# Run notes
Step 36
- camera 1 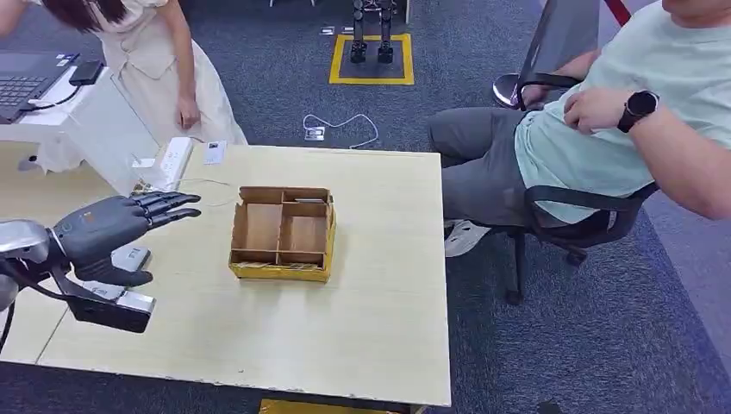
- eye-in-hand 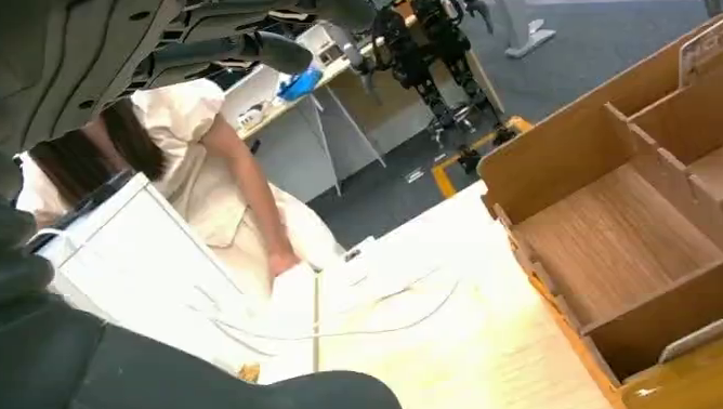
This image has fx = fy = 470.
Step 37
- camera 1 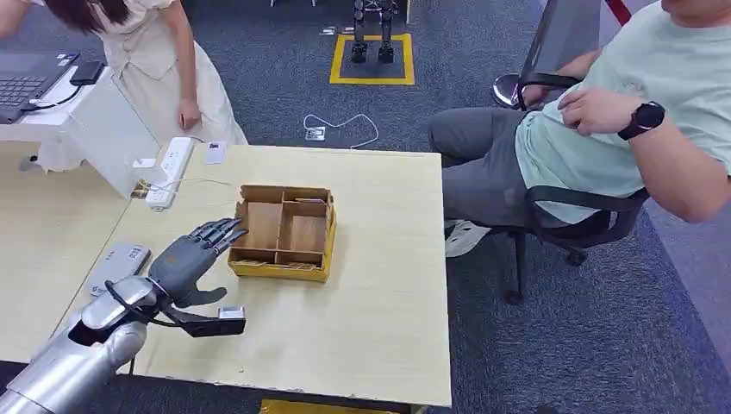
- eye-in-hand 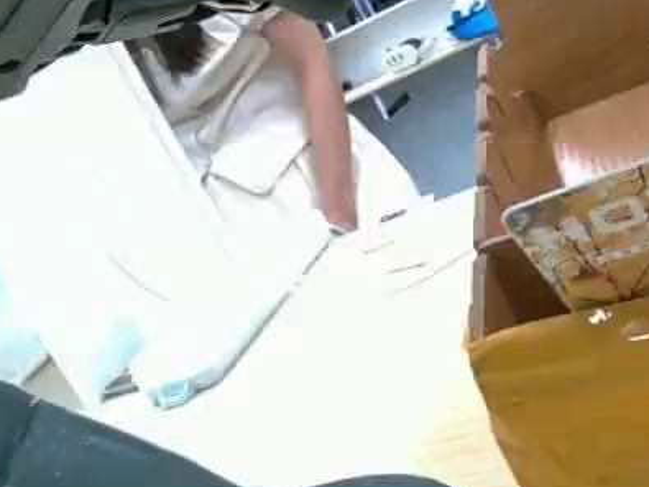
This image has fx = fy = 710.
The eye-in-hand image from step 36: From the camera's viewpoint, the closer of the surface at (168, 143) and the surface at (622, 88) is the surface at (622, 88).
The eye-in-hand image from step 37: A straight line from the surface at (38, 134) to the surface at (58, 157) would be 1.9 cm long.
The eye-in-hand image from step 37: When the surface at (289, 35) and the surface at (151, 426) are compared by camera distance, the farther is the surface at (289, 35).
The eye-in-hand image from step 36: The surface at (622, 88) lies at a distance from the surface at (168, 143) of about 74.0 cm.
